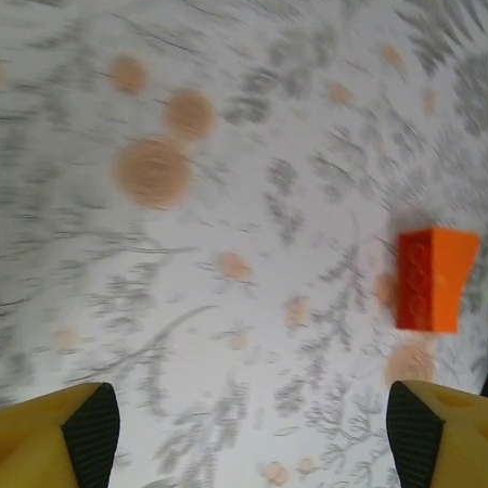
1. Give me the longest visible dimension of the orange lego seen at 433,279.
Roughly 0.063 meters.
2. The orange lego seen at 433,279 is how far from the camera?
Roughly 0.250 meters.
